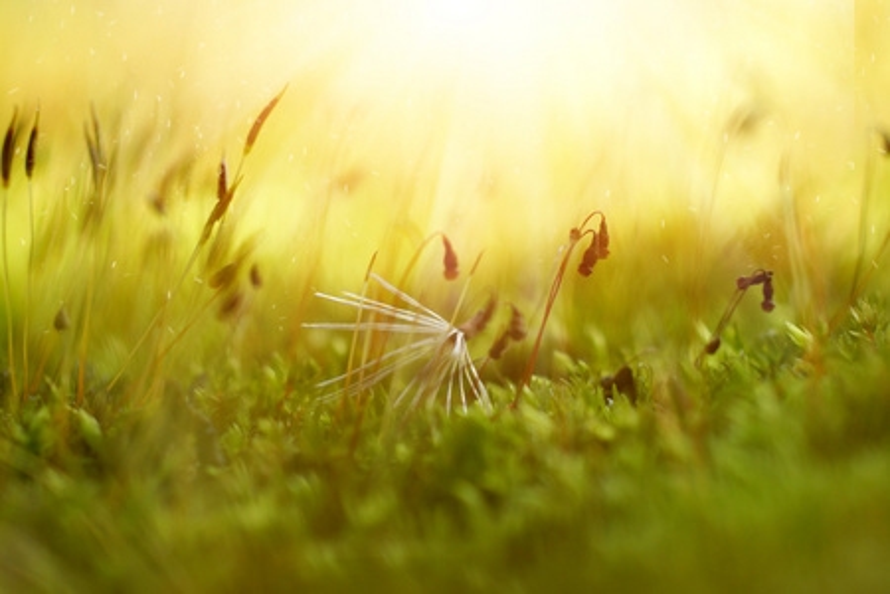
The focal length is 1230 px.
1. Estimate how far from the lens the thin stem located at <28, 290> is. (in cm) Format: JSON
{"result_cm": 6.8}
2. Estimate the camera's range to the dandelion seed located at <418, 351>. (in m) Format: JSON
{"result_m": 0.073}
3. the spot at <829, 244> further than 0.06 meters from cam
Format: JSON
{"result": true}
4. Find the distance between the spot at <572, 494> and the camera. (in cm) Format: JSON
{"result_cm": 5.4}
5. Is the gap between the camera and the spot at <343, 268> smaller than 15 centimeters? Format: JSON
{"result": true}
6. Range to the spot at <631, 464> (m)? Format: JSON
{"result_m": 0.057}
